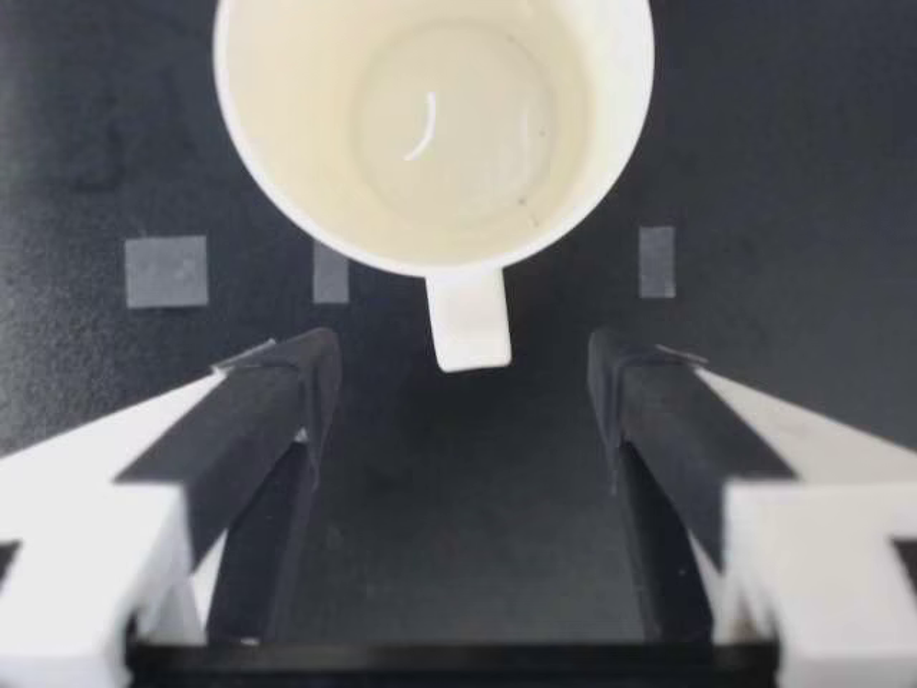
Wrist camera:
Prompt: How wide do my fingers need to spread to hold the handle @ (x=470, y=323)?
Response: 1.5cm.

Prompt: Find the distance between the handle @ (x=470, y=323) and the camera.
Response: 17.5cm.

